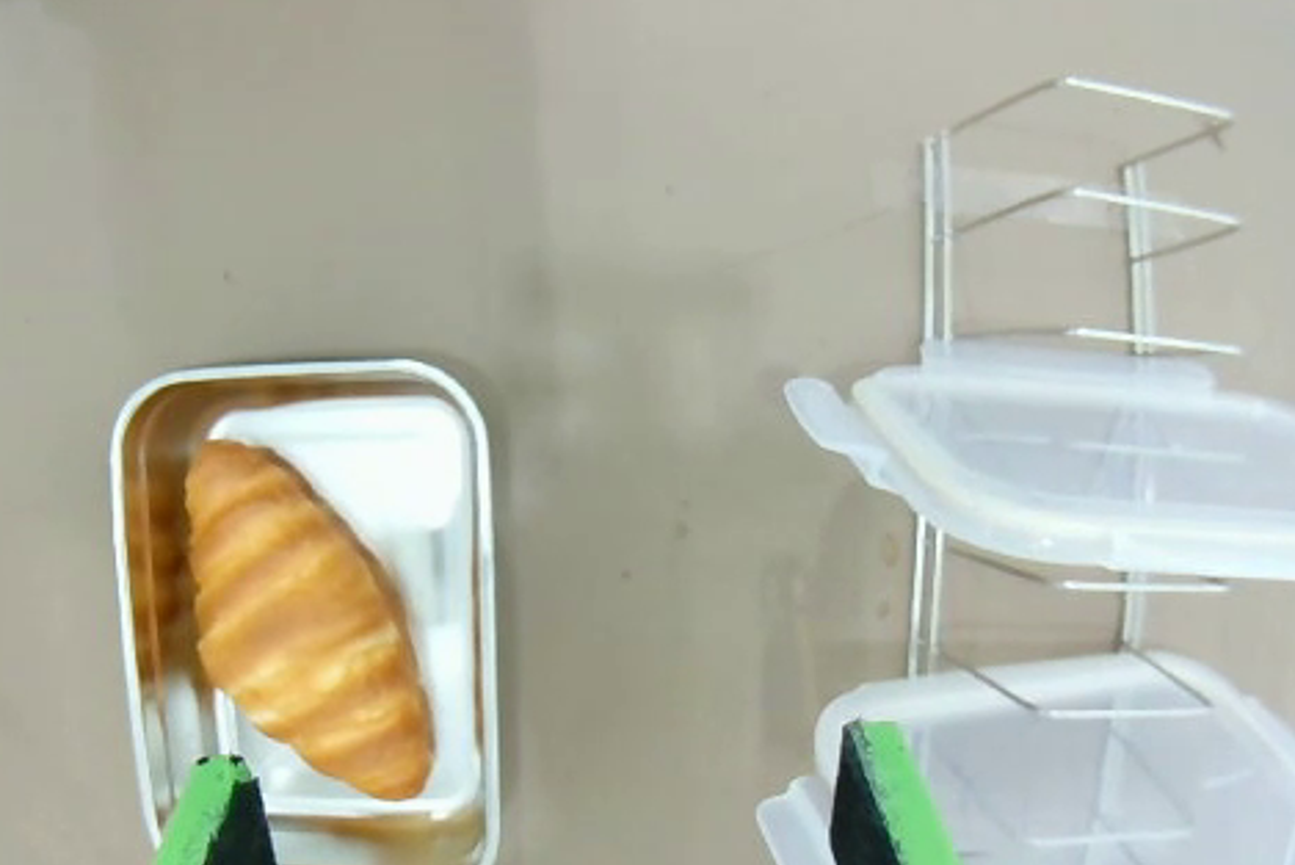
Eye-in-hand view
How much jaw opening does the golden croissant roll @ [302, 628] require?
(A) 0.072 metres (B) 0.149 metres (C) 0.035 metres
(A)
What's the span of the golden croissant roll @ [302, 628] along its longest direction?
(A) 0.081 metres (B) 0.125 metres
(B)
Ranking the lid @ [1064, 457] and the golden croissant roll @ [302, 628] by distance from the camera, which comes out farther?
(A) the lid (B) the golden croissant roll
(B)
